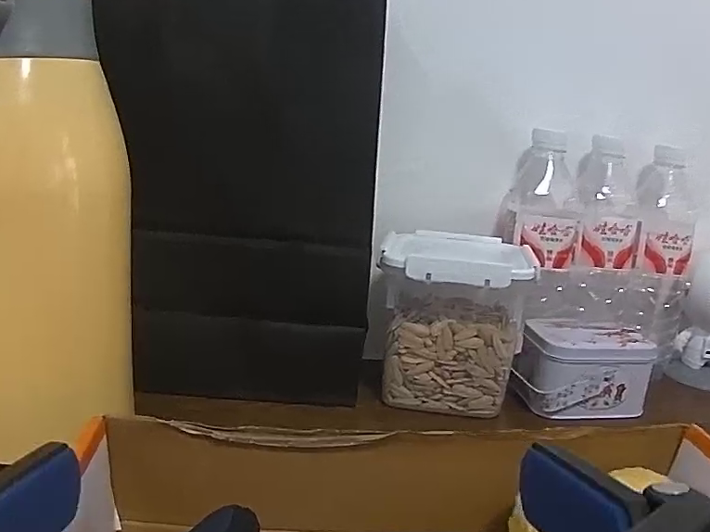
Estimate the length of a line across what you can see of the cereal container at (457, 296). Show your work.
Physical size ~ 10.2 cm
Edge pixels: (388, 317), (521, 330)
Size in the image = sqrt((521 - 388)**2 + (330 - 317)**2) = 134 px
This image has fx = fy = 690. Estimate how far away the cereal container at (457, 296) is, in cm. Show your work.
Distance = focal length * physical size / size in the image = 690 * 10.2 / 134 = 52.5 cm
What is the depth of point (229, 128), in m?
0.501
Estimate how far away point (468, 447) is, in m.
0.339
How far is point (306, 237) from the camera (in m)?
0.512
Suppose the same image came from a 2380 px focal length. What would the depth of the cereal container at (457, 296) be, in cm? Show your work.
Distance = focal length * physical size / size in the image = 2380 * 10.2 / 134 = 181.2 cm
